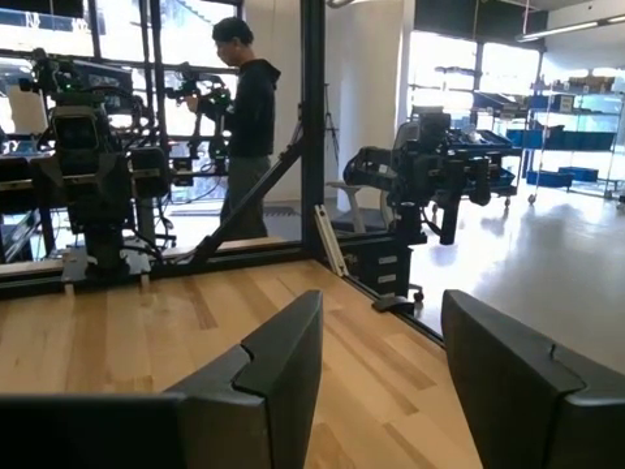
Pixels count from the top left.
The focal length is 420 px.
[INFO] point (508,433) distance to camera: 7.0 cm
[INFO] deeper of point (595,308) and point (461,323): Point (595,308)
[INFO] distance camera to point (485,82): 491.2 cm
